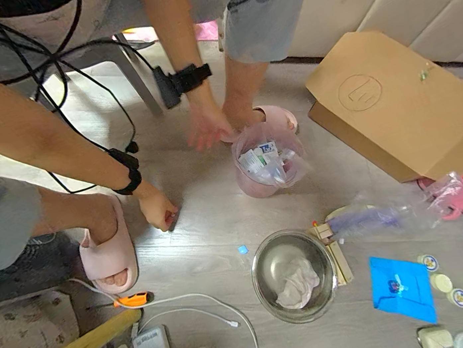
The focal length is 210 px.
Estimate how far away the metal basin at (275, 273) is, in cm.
52.1
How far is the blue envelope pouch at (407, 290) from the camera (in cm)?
53.8
